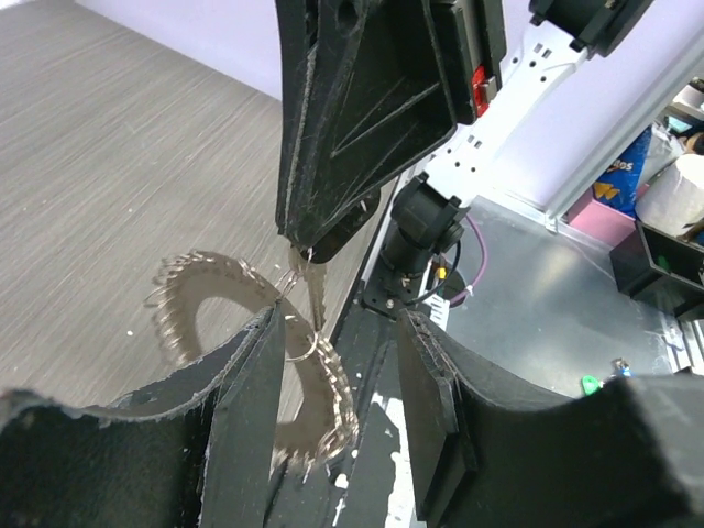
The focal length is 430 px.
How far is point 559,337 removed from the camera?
2.070 ft

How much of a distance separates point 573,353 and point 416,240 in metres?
0.302

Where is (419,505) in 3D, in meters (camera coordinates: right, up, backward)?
(0.017, -0.062, -0.112)

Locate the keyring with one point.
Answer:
[330,408]

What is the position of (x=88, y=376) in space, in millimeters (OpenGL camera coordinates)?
(-247, -103, -398)

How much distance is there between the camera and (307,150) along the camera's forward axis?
149mm

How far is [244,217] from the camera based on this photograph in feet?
1.908

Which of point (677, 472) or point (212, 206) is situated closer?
point (677, 472)

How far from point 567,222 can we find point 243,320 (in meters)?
0.647

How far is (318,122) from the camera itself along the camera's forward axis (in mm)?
144

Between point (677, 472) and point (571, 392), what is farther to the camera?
point (571, 392)

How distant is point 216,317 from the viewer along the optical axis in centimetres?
47.4

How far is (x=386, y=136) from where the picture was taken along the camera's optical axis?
0.554 feet

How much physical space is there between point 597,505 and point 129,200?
1.941ft

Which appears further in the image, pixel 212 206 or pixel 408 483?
pixel 212 206

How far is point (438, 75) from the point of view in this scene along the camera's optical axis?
152mm

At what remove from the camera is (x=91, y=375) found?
0.400 m

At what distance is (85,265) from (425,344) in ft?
1.558
